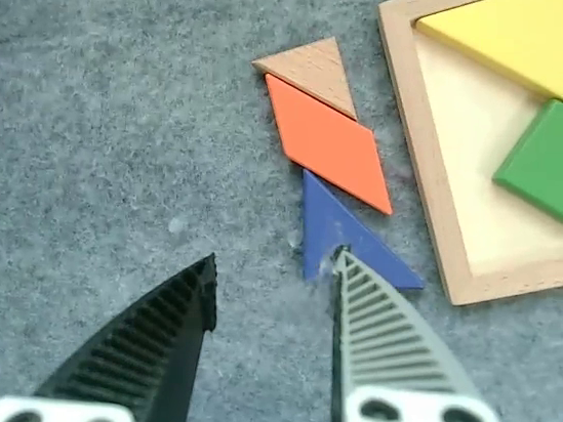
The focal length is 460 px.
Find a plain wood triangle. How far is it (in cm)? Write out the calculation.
Pixel: (316, 71)
Edge pixels: (304, 91), (331, 37)
Span in pixels = sqrt((331 - 304)**2 + (91 - 37)**2) = 60 px
Physical span ~ 2.3 cm
Distance = focal length * physical span / span in pixels = 460 * 2.3 / 60 = 17.6 cm
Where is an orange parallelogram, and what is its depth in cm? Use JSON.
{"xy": [329, 142], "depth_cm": 18.4}
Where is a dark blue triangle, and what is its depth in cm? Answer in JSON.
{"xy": [349, 239], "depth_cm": 18.4}
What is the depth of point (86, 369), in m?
0.087
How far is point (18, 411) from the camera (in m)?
0.074
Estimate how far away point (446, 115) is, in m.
0.183
